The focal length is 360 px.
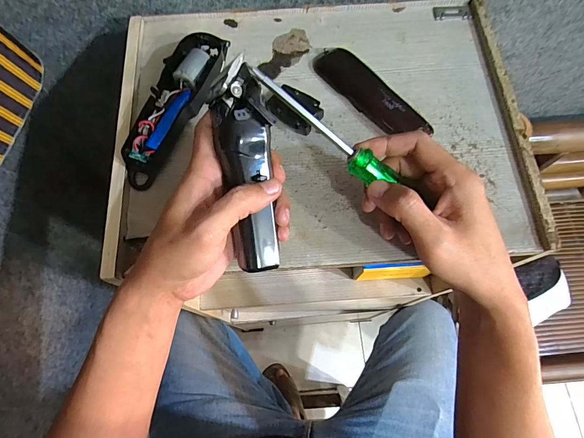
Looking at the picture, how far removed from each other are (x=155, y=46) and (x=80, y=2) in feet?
0.386

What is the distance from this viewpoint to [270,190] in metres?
0.270

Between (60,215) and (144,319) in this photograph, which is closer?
(144,319)

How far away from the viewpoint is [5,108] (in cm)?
29.6

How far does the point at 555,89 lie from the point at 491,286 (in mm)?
583

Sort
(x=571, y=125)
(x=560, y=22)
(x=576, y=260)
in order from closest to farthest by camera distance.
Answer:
(x=560, y=22)
(x=571, y=125)
(x=576, y=260)

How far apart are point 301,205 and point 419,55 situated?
0.218 metres

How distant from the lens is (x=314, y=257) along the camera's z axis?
1.063 ft

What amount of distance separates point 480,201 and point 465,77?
7.77 inches

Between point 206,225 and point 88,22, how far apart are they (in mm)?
378

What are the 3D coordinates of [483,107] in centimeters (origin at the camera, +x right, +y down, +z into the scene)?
(19.7, -11.5, 37.1)

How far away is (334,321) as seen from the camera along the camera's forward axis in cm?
118.4

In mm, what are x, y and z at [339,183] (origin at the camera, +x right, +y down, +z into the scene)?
(45, -34, 348)

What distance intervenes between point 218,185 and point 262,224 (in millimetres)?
47

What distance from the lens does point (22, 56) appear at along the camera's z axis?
304 millimetres

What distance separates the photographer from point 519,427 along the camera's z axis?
0.291 m

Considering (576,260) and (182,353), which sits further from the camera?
(576,260)

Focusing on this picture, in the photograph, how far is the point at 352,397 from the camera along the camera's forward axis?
0.617 metres

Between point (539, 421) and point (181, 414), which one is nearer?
point (539, 421)

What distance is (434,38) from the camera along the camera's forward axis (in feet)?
1.319

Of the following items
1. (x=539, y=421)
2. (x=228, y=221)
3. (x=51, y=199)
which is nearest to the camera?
(x=228, y=221)

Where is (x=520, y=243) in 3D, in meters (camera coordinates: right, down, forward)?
(0.205, 0.022, 0.323)

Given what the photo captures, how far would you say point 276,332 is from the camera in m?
1.165
